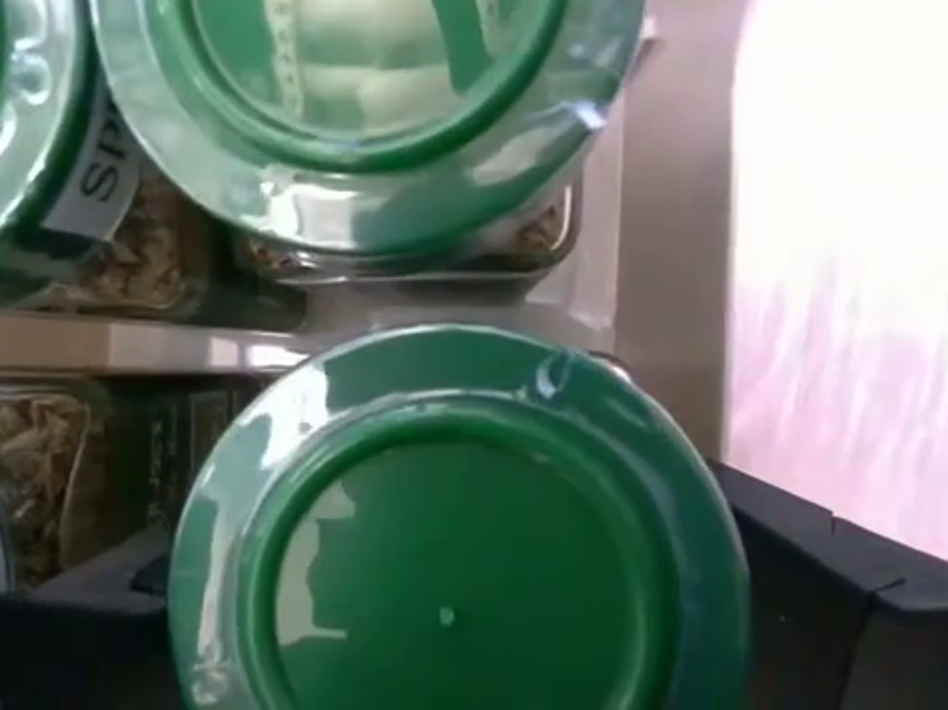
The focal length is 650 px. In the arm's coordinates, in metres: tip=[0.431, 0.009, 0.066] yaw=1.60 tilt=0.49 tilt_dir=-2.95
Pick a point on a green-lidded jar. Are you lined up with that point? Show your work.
Green-lidded jar: pixel (460, 549)
Spot straight below the gripper: (470, 470)
Offset right in the image ≈ -0.001 m
Offset up in the image ≈ -0.005 m
Image right, in the arm's axes = (cos(yaw), sin(yaw)) = (cos(1.60), sin(1.60)) = (-0.029, 1.000)
Image up, in the arm's axes = (-sin(yaw), cos(yaw)) = (-1.000, -0.029)
Move = offset right × image right + offset up × image up = -0.001 × (-0.029, 1.000) + (-0.005) × (-1.000, -0.029) = (0.005, -0.001) m
Target = tip + move = (0.431, 0.009) + (0.005, -0.001) = (0.436, 0.008) m
Distance to move = √(0.005² + (-0.001)²) = 0.005 m
Lined up (within 0.02 m)? 0.005 < 0.02, so yes
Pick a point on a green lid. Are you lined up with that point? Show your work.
Green lid: pixel (362, 118)
Spot straight below the gripper: (470, 470)
Offset right in the image ≈ -0.009 m
Offset up in the image ≈ 0.033 m
Image right, in the arm's axes = (cos(yaw), sin(yaw)) = (cos(1.60), sin(1.60)) = (-0.029, 1.000)
Image up, in the arm's axes = (-sin(yaw), cos(yaw)) = (-1.000, -0.029)
Move = offset right × image right + offset up × image up = -0.009 × (-0.029, 1.000) + 0.033 × (-1.000, -0.029) = (-0.033, -0.010) m
Target = tip + move = (0.431, 0.009) + (-0.033, -0.010) = (0.398, -0.001) m
Distance to move = √((-0.033)² + (-0.010)²) = 0.034 m
Lined up (within 0.02 m)? 0.034 ≥ 0.02, so no
